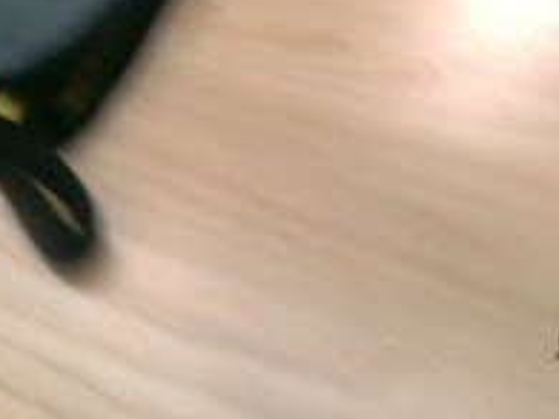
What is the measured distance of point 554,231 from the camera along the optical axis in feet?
0.60

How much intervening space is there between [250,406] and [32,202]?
0.08 m

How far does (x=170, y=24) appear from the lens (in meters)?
0.21

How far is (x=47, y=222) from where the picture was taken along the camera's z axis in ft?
0.56

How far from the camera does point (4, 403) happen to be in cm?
14.5

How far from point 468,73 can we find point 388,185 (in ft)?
0.18

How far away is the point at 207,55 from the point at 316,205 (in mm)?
67

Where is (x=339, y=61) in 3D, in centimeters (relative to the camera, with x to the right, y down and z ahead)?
(2.0, -5.0, 21.1)

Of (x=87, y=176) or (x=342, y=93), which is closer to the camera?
(x=87, y=176)

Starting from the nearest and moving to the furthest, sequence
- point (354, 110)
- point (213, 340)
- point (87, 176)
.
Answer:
point (213, 340)
point (87, 176)
point (354, 110)

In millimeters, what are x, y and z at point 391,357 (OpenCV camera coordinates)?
(27, 37, 160)

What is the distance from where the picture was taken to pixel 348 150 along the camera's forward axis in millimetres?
192

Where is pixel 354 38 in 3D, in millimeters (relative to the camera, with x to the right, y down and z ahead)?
(25, -59, 217)

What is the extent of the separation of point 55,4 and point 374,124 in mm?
115

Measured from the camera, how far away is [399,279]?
0.17 m

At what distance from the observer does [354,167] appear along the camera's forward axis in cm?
18.9

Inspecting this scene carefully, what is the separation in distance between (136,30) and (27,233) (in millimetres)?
83

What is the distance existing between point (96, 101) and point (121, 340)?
0.263 feet

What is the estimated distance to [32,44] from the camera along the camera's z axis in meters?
0.19

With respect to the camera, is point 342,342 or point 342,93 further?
point 342,93

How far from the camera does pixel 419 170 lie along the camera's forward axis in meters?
0.19

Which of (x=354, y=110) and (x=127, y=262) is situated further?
(x=354, y=110)

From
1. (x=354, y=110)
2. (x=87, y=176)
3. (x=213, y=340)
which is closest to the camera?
(x=213, y=340)
